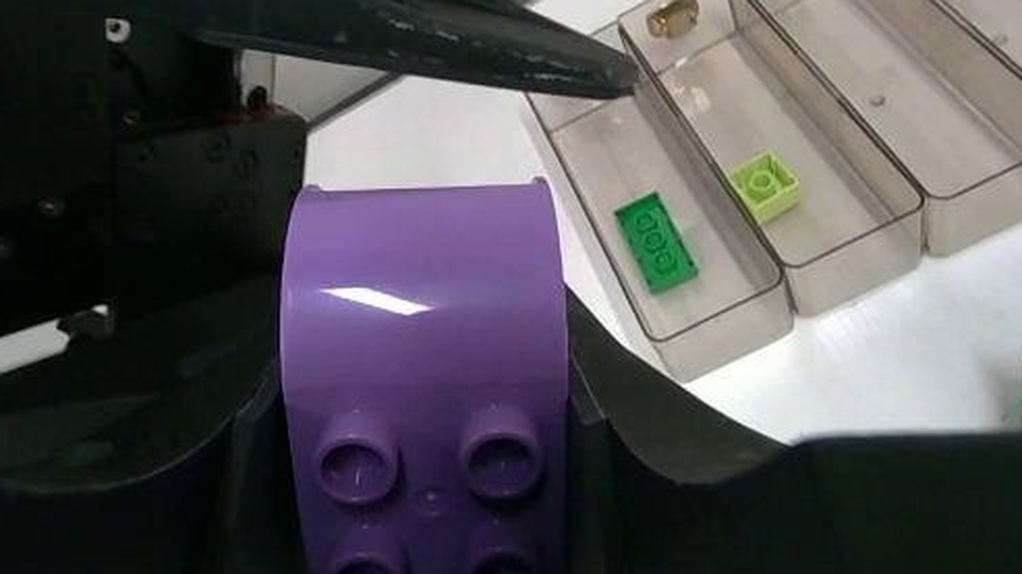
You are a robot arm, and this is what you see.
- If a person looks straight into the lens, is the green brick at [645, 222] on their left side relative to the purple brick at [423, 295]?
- yes
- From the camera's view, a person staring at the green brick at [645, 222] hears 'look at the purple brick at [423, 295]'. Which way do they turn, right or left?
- left
